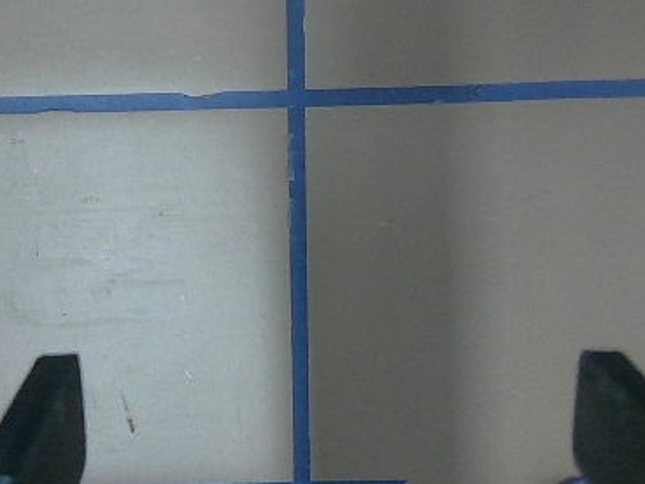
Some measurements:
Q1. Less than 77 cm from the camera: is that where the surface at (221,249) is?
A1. yes

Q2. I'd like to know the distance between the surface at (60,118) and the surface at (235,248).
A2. 12.3 cm

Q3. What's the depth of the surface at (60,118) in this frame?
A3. 44.6 cm

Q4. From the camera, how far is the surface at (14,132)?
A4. 44.6 cm

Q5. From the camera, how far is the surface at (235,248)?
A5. 47.2 cm

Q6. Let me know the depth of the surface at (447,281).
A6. 48.6 cm

